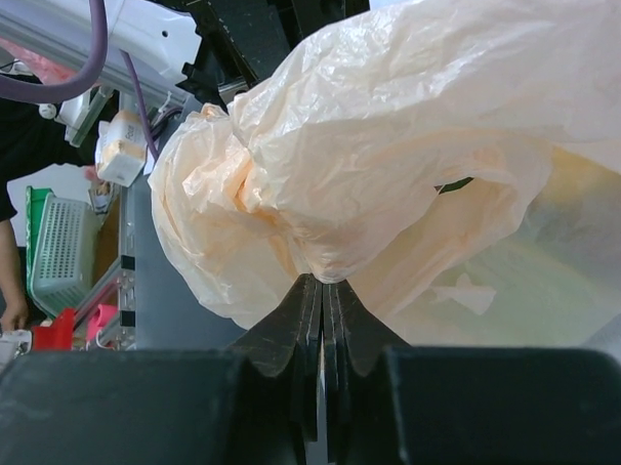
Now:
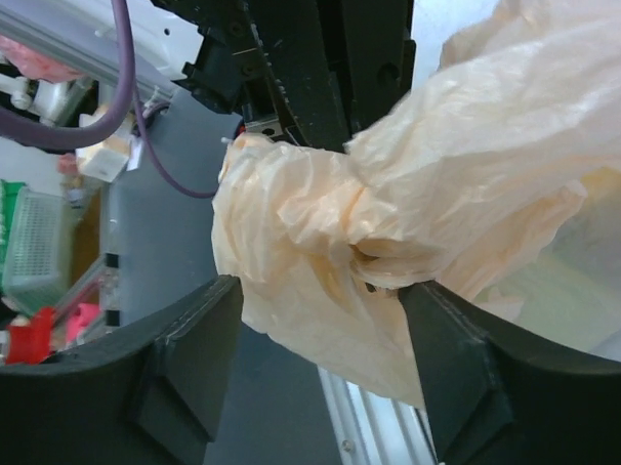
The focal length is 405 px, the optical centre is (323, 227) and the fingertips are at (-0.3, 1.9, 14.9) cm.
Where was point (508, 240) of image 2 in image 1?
[468, 223]
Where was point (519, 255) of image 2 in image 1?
[479, 239]
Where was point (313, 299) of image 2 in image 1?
[273, 279]
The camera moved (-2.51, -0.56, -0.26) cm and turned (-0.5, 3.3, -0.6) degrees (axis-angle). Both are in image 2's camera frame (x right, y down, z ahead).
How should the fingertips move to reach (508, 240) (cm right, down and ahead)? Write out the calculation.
Match in image 1: (468, 223)
Lens distortion: small
Without the rotation = (468, 223) rotated by (0.5, -3.3, 0.6) degrees = (442, 221)
Shift in x = 442 − 508 = -66 px
Pixels from centre = 442 − 323 = 119 px
Depth = (focal length × move right − pixels from centre × move ahead) / shift = (405 × (-2.51) − 119 × (-0.26)) / (-66) = (-1016.55 − (-30.94)) / (-66) = -985.61 / (-66) = 14.9 cm
Right of the camera = (x − centre x) × depth / focal length = (508 − 323) × 14.9 / 405 = 6.8 cm
Down from the camera = (y − centre y) × depth / focal length = (240 − 227) × 14.9 / 405 = 0.5 cm
Offset = (right, down, depth) − fingertips = (6.8, 0.5, 14.9) − (-0.3, 1.9, 14.9) = (7.1, -1.4, 0.0) cm
Would the fingertips close on that exact spot? no
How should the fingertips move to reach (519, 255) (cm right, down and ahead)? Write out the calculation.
Match in image 1: (479, 239)
Lens distortion: small
Without the rotation = (479, 239) rotated by (0.5, -3.3, 0.6) degrees = (453, 237)
Shift in x = 453 − 519 = -66 px
Pixels from centre = 453 − 323 = 130 px
Depth = (focal length × move right − pixels from centre × move ahead) / shift = (405 × (-2.51) − 130 × (-0.26)) / (-66) = (-1016.55 − (-33.8)) / (-66) = -982.75 / (-66) = 14.9 cm
Right of the camera = (x − centre x) × depth / focal length = (519 − 323) × 14.9 / 405 = 7.2 cm
Down from the camera = (y − centre y) × depth / focal length = (255 − 227) × 14.9 / 405 = 1.0 cm
Offset = (right, down, depth) − fingertips = (7.2, 1.0, 14.9) − (-0.3, 1.9, 14.9) = (7.5, -0.9, 0.0) cm
Would the fingertips close on that exact spot? no
